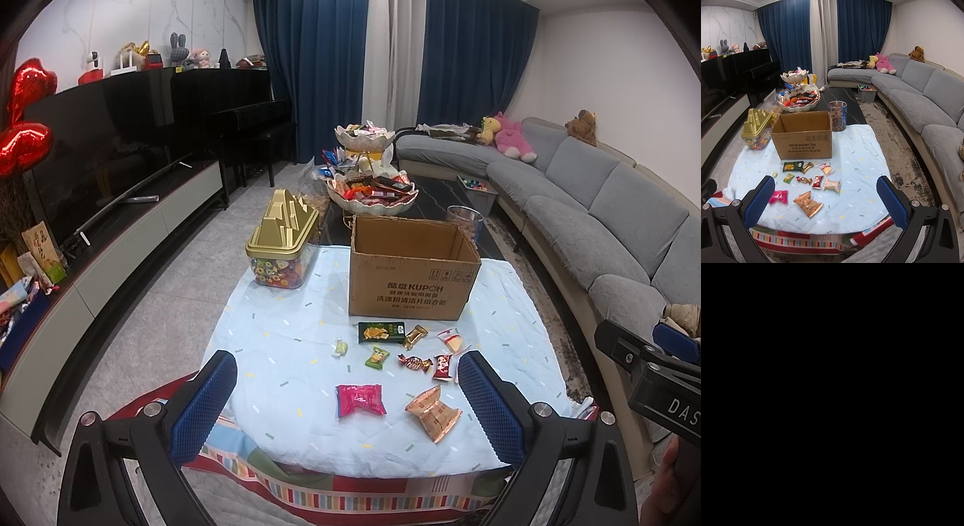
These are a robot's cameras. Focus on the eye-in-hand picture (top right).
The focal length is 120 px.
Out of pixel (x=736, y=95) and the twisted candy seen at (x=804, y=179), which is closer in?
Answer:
The twisted candy seen at (x=804, y=179)
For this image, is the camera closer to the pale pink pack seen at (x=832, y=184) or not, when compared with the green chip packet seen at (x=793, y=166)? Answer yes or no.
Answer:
Yes
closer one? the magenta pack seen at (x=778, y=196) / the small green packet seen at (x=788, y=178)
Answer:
The magenta pack
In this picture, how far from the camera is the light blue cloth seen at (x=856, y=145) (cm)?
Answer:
58.6 cm
